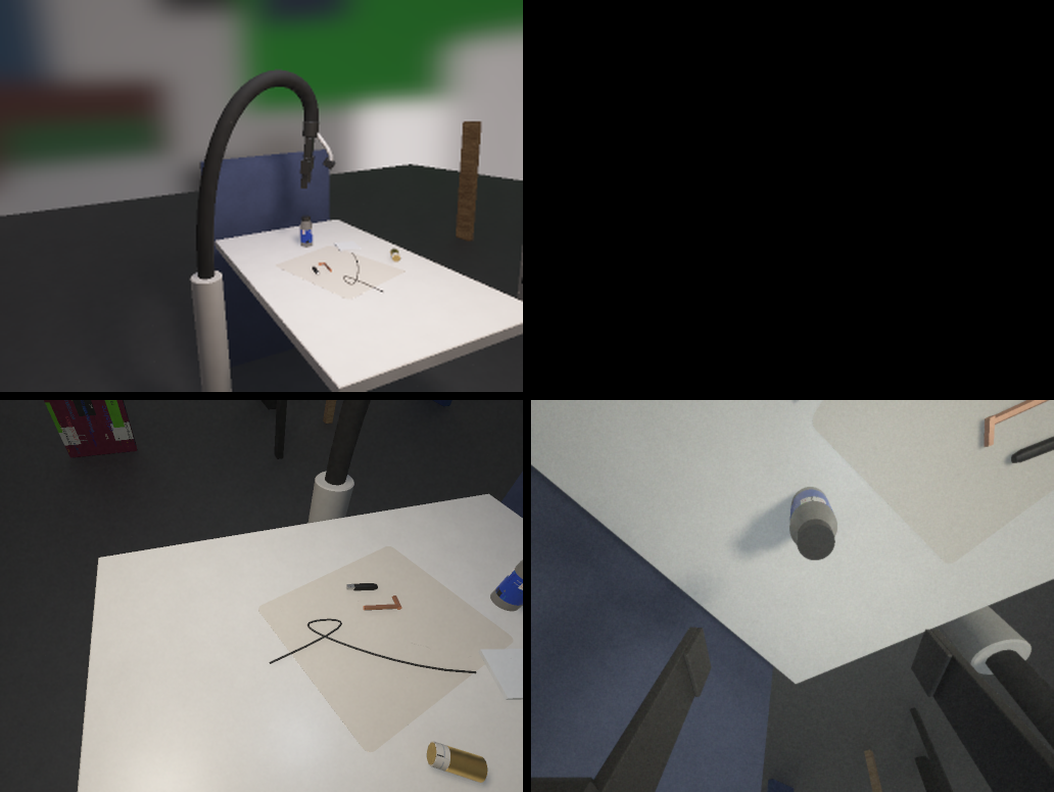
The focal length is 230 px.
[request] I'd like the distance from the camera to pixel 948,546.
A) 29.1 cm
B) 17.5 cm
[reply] A
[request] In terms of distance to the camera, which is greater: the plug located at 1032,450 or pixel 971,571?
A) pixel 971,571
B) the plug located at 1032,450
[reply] A
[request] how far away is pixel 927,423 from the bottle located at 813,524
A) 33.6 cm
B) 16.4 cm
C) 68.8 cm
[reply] B
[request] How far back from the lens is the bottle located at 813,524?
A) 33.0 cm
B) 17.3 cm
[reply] B
